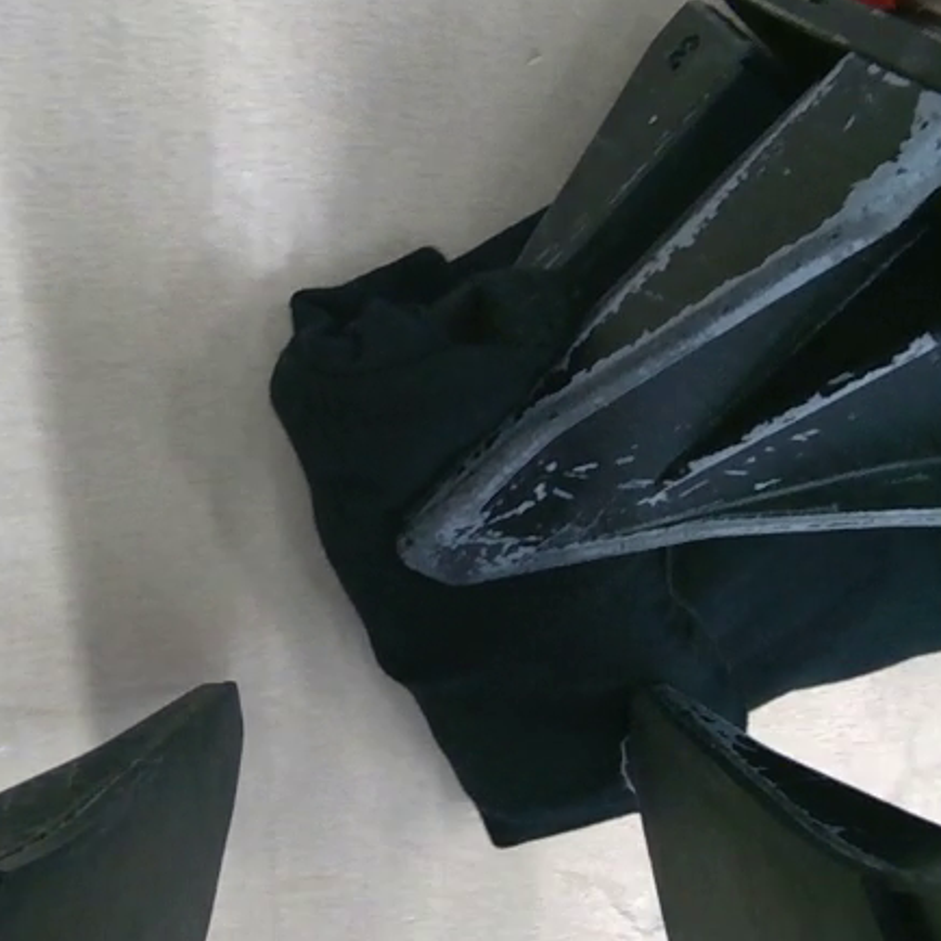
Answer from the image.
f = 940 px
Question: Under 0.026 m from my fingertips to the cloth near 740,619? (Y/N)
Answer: N.

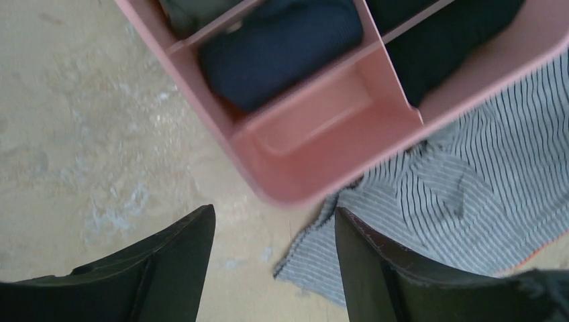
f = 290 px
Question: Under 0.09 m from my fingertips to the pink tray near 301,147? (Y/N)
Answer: N.

